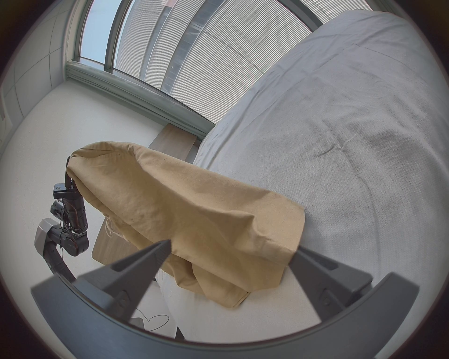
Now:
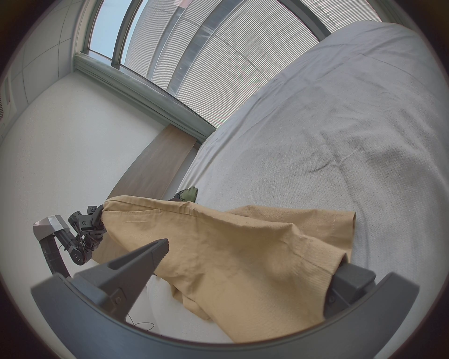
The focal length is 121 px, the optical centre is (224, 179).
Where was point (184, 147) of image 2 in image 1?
[185, 145]
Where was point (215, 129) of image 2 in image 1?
[214, 125]
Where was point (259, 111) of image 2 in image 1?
[259, 103]
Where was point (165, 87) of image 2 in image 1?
[159, 87]
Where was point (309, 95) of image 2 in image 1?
[308, 85]
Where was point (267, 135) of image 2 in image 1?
[272, 126]
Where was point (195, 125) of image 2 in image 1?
[194, 122]
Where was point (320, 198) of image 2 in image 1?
[329, 178]
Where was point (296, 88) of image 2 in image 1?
[294, 80]
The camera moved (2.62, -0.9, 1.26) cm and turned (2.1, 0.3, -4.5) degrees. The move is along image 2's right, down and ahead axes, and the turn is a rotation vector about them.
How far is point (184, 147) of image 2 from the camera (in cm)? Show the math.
Match in image 1: (185, 145)
Lens distortion: small
Corrected for the turn = (185, 145) rotated by (-2.1, -0.3, 4.5) degrees = (187, 147)
Parallax in x = 187 − 184 = 3 px, too small to triangulate
Estimated depth ≈ 128.0 cm
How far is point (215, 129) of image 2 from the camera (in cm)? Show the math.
Match in image 1: (214, 125)
Lens distortion: small
Corrected for the turn = (214, 125) rotated by (-2.1, -0.3, 4.5) degrees = (218, 130)
Parallax in x = 218 − 215 = 3 px, too small to triangulate
Estimated depth ≈ 126.9 cm
